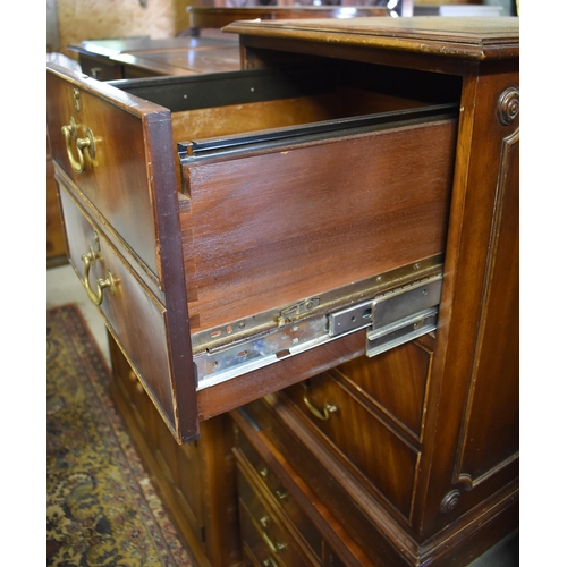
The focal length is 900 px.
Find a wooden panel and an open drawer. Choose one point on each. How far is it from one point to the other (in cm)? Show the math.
Wooden panel: pixel (500, 339), depth: about 133.4 cm
Open drawer: pixel (252, 225), depth: about 103.3 cm
Offset across the image: about 38.7 cm
Depth offset = 133.4 - 103.3 = 30.1 cm
Straight-line distance = sqrt(offset across the image^2 + depth offset^2) = sqrt(38.7^2 + 30.1^2) = 49.0 cm
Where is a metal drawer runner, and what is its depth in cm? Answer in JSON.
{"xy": [326, 322], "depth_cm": 115.2}
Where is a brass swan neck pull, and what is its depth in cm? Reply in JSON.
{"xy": [100, 281], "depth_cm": 122.7}
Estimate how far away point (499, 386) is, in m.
1.386
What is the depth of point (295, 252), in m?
1.083
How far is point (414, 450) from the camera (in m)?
1.361
